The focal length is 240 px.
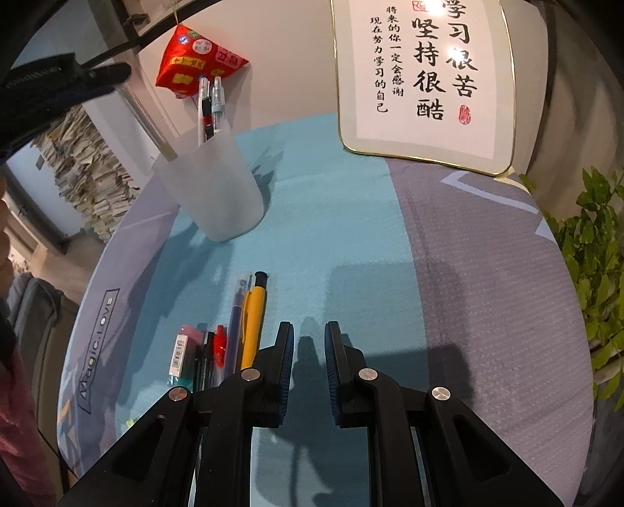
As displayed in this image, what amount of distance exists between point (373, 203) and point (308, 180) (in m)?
0.076

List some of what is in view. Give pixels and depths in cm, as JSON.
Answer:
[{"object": "pale blue-grey pen", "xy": [215, 103], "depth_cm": 15.4}, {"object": "yellow pen", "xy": [254, 320], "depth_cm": 15.8}, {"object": "red pen", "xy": [221, 346], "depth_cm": 15.3}, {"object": "tabletop", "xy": [350, 218], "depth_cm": 19.5}, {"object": "barcoded sleeve", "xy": [180, 351], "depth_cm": 14.3}, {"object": "black pen", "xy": [204, 363], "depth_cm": 14.9}]

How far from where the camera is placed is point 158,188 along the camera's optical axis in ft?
1.111

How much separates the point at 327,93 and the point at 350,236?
47.1 cm

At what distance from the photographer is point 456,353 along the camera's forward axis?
0.387ft

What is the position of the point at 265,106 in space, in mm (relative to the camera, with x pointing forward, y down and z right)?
(500, -402, -113)

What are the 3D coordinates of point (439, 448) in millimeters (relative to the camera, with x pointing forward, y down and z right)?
(46, 51, 37)

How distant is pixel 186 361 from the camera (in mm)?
143

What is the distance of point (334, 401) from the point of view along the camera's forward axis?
74 mm

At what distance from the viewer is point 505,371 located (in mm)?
101

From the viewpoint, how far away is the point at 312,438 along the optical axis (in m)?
0.112

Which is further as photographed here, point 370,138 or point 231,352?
point 370,138

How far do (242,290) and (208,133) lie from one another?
0.460ft

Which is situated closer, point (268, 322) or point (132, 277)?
point (268, 322)

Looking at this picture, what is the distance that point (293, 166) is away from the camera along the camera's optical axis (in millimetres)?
260

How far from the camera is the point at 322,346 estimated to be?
0.471 ft

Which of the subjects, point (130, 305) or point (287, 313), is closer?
point (287, 313)

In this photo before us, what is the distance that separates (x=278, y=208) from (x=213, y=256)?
76mm
